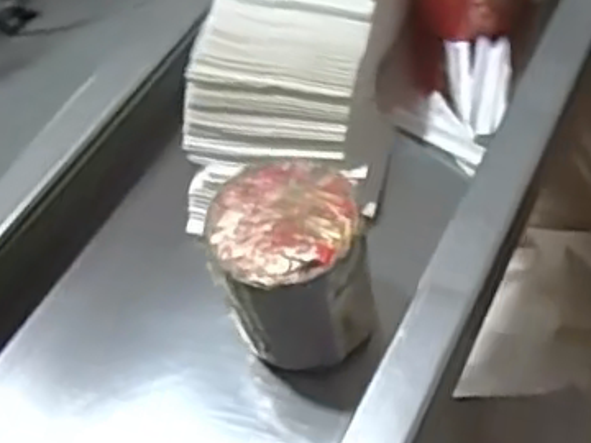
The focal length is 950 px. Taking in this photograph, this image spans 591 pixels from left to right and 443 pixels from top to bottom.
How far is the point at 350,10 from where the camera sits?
61.4 centimetres

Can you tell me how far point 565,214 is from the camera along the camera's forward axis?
1.373 m

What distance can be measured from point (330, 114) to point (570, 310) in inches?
29.62

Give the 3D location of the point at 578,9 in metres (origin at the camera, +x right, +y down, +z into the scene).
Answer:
(0.200, -0.152, 0.646)

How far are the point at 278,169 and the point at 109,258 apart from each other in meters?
0.159

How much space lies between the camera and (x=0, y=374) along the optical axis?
1.996 ft

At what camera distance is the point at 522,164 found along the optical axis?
0.570 m

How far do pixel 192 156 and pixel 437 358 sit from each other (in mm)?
224

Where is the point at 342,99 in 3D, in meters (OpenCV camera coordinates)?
(0.030, -0.077, 0.600)

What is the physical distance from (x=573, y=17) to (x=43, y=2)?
1865 mm

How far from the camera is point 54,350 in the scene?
62.1 centimetres

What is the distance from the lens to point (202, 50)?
0.608m

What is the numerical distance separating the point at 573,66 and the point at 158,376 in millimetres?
334

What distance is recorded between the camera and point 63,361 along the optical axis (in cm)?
61.9

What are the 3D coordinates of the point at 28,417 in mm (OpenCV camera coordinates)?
(-150, 113, 599)

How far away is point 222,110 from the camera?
2.011 feet

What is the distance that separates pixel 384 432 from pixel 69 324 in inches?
9.26

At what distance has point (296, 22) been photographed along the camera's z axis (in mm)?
607
